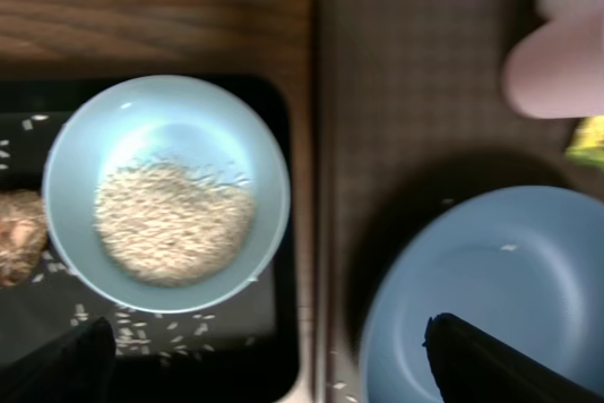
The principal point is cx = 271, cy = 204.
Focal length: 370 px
Query: Can you work out the 3D position of the pinkish-white plastic cup relative to the camera? Please use x right, y down, z forward and give the numbers in mm.
Result: 163, -70, 201
